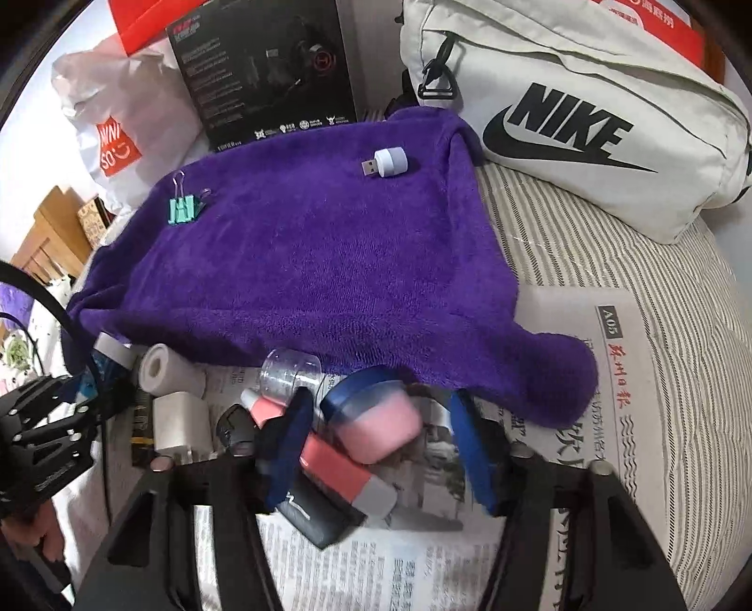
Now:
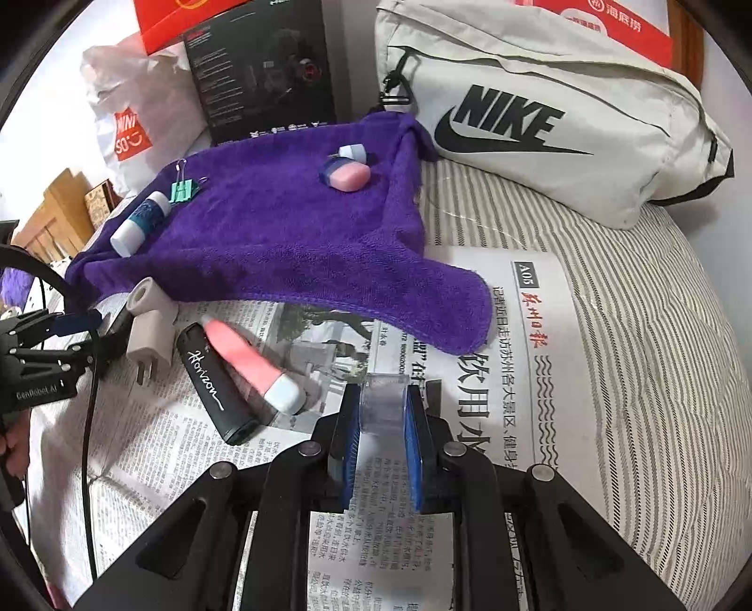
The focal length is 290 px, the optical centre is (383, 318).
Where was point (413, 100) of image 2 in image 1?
[458, 95]
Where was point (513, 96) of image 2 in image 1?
[579, 100]
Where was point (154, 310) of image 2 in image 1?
[180, 392]
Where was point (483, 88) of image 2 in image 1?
[545, 88]
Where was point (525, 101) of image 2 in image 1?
[592, 108]
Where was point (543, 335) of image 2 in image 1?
[627, 394]
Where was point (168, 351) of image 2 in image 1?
[206, 441]
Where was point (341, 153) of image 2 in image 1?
[378, 159]
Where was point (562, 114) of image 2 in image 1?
[630, 126]
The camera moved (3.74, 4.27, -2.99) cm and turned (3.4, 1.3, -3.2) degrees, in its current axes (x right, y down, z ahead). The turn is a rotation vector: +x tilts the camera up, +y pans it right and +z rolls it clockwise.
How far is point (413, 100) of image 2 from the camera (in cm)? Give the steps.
Same point in image 1: (458, 95)
Lens distortion: too large to triangulate
Depth ≈ 21.9 cm
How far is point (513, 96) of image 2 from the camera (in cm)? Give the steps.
Same point in image 1: (579, 100)
Lens distortion: too large to triangulate
Depth ≈ 16.5 cm
